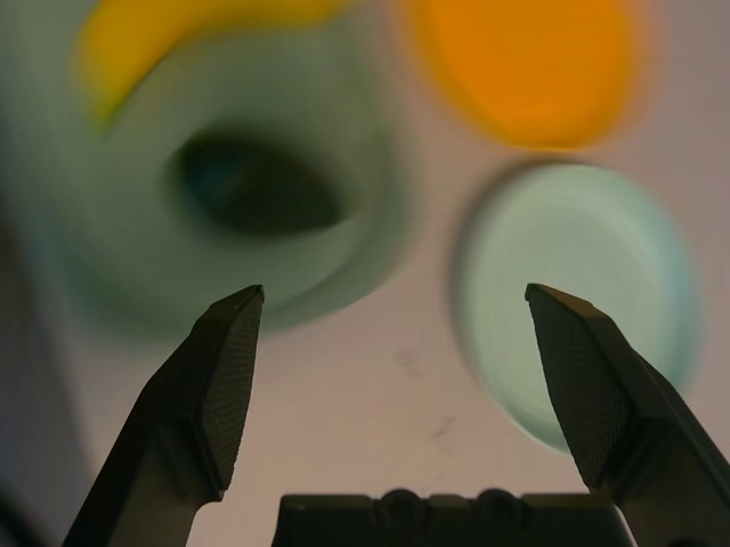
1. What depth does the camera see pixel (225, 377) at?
Around 9.2 cm.
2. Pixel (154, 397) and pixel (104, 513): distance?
Around 2.1 cm.
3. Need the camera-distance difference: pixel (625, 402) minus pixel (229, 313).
Around -2.2 cm.
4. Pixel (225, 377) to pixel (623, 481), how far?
Around 7.9 cm.
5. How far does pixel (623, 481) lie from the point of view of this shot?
Around 8.3 cm.
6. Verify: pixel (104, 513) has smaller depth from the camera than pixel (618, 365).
Yes.
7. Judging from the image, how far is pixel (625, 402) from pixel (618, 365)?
Around 0.9 cm.
